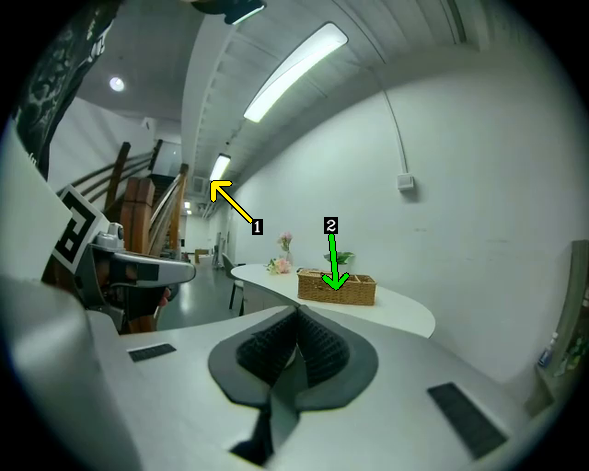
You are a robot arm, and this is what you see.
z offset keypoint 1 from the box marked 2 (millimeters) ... 3026
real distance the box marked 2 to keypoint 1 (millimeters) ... 4341
